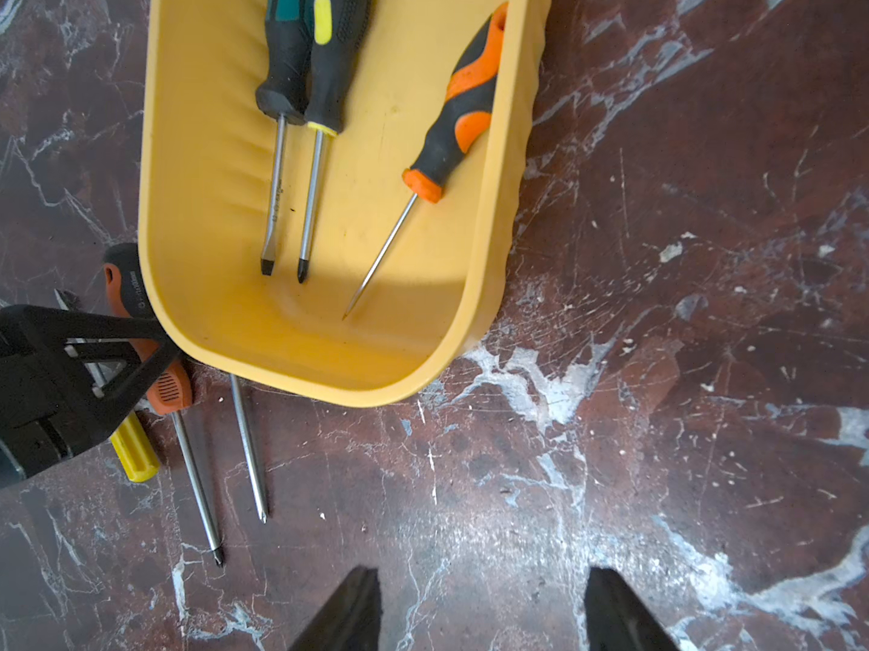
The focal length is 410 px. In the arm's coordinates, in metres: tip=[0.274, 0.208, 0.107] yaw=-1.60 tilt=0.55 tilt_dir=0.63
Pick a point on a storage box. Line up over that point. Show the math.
Storage box: pixel (208, 173)
Spot straight below the gripper: (558, 459)
Error right in the picture ~ -0.161 m
Error up in the picture ~ 0.125 m
Picture right, in the arm's axes = (cos(yaw), sin(yaw)) = (cos(-1.60), sin(-1.60)) = (-0.029, -1.000)
Picture up, in the arm's axes = (-sin(yaw), cos(yaw)) = (1.000, -0.029)
Move = error right * picture right + error up * picture up = -0.161 * (-0.029, -1.000) + 0.125 * (1.000, -0.029) = (0.130, 0.157) m
Goal = tip + move = (0.274, 0.208) + (0.130, 0.157) = (0.404, 0.365) m
Length of the move = sqrt(0.130**2 + 0.157**2) = 0.204 m
Lined up before the move (within 0.02 m)? 0.204 >= 0.02, so no
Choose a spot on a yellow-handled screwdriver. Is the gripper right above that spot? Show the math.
Yellow-handled screwdriver: pixel (132, 453)
Spot straight below the gripper: (558, 459)
Error right in the picture ~ -0.277 m
Error up in the picture ~ -0.020 m
Picture right, in the arm's axes = (cos(yaw), sin(yaw)) = (cos(-1.60), sin(-1.60)) = (-0.029, -1.000)
Picture up, in the arm's axes = (-sin(yaw), cos(yaw)) = (1.000, -0.029)
Move = error right * picture right + error up * picture up = -0.277 * (-0.029, -1.000) + (-0.020) * (1.000, -0.029) = (-0.012, 0.278) m
Goal = tip + move = (0.274, 0.208) + (-0.012, 0.278) = (0.262, 0.486) m
Length of the move = sqrt((-0.012)**2 + 0.278**2) = 0.278 m
Lined up (within 0.02 m)? 0.278 >= 0.02, so no
